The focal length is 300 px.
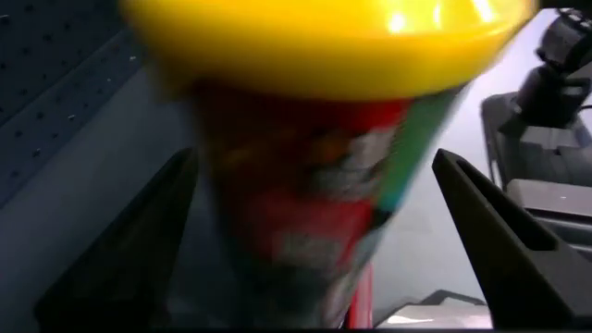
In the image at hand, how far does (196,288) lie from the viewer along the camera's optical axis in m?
0.22

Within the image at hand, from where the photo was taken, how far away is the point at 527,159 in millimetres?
443

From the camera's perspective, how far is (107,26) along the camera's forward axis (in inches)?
13.52

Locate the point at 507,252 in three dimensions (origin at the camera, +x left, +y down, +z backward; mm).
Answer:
(-58, 22, -83)

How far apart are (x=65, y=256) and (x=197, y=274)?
10.5 cm

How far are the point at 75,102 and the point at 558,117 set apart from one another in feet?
2.07

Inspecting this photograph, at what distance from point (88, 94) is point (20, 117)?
0.259 feet

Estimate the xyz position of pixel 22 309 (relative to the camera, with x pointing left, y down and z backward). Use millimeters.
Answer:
(188, 95, -208)

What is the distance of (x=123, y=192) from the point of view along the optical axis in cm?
27.2

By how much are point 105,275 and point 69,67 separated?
0.32 metres

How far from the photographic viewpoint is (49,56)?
275 millimetres

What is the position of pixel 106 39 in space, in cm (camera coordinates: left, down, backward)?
(21.7, -15.1, -34.5)

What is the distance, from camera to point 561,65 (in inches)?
15.91

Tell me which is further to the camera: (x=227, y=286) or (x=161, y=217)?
(x=227, y=286)

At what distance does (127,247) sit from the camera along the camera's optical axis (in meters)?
0.07

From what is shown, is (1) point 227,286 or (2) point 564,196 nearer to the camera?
(1) point 227,286

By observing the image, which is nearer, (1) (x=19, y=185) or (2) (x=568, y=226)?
(1) (x=19, y=185)

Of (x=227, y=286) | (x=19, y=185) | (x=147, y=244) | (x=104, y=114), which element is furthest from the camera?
(x=104, y=114)

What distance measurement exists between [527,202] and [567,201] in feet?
0.15

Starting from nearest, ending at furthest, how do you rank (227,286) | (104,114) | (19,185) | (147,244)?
1. (147,244)
2. (227,286)
3. (19,185)
4. (104,114)

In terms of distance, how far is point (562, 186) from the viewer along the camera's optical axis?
399 mm

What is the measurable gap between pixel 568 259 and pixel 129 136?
0.35 m

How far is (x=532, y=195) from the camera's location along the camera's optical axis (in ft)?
1.30
